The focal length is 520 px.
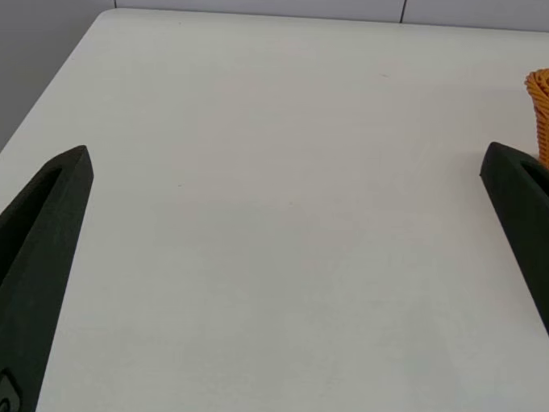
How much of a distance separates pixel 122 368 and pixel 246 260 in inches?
4.30

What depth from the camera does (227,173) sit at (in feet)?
1.393

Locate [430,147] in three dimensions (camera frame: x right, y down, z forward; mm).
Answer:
(140, -53, 472)

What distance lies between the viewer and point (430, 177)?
0.439 m

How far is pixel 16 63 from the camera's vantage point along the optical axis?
2.176ft

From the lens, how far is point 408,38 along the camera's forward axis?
0.634 metres

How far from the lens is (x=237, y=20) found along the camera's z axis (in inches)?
24.94

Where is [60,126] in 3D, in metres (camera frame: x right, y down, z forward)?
(-0.189, -0.071, 0.451)

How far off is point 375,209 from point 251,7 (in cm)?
35.8

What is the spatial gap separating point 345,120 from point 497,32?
1.059ft

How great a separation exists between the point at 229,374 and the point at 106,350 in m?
0.073

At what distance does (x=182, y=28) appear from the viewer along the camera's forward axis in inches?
23.89

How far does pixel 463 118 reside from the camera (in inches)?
20.16

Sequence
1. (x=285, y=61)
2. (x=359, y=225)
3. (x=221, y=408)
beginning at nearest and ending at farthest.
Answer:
(x=221, y=408), (x=359, y=225), (x=285, y=61)

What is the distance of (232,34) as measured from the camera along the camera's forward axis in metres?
0.604

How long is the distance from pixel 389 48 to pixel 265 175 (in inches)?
11.29

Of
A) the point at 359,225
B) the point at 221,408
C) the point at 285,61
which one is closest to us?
the point at 221,408

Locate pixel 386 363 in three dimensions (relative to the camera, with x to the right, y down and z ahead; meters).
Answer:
(0.066, 0.093, 0.316)

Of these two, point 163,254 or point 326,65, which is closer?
point 163,254

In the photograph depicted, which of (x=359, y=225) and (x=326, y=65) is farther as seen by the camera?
(x=326, y=65)

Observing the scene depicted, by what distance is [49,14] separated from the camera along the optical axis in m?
0.620

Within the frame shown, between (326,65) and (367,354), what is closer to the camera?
(367,354)

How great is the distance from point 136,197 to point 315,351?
180mm
